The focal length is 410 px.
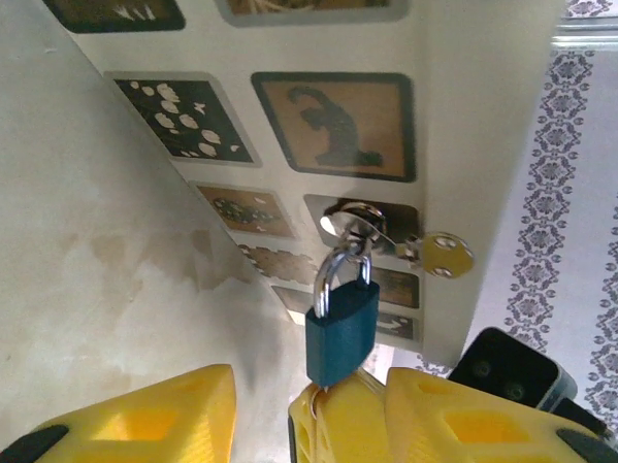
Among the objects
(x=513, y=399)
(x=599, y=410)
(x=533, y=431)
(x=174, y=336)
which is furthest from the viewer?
(x=599, y=410)

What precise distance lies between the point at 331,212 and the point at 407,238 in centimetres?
2.1

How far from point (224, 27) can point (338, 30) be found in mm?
19

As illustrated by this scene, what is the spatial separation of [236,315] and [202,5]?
117 millimetres

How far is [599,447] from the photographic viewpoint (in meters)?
0.060

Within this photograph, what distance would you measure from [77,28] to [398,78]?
2.40 inches

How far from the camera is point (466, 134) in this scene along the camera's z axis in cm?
7.0

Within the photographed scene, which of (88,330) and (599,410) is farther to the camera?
(599,410)

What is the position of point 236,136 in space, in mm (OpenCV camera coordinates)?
(-16, -21, 92)

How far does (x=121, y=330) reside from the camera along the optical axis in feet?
0.337

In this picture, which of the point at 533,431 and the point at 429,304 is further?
the point at 429,304

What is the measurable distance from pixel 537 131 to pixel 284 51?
0.777m

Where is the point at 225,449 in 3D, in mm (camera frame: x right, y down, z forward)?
(-18, 46, 85)

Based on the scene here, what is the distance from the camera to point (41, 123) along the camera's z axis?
7.6 cm

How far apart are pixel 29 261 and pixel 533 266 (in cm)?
75.9

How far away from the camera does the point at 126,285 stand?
0.336 ft

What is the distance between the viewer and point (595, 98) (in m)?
0.689

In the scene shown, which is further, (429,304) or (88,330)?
(429,304)

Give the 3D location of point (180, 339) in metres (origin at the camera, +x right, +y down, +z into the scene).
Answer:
(-0.041, 0.034, 0.126)

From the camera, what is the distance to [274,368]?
0.203 m

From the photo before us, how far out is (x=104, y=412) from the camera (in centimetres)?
6.8

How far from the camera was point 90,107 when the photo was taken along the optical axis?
0.280ft

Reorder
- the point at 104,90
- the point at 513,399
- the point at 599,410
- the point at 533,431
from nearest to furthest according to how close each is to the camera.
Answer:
the point at 533,431 < the point at 104,90 < the point at 513,399 < the point at 599,410
